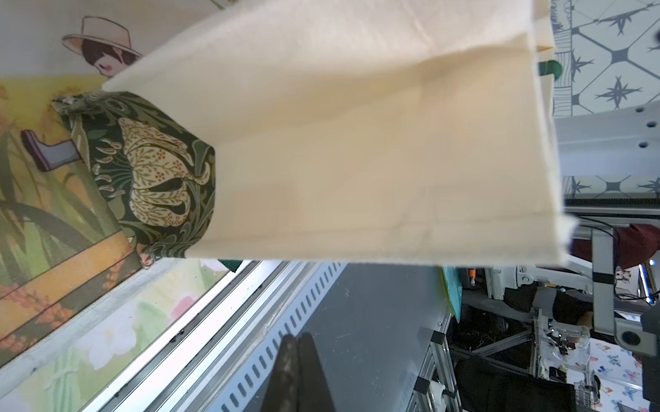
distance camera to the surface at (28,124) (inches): 6.0
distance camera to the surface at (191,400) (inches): 10.1
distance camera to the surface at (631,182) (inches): 23.6
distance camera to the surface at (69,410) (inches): 7.3
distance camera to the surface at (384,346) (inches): 21.9
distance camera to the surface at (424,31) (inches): 2.7
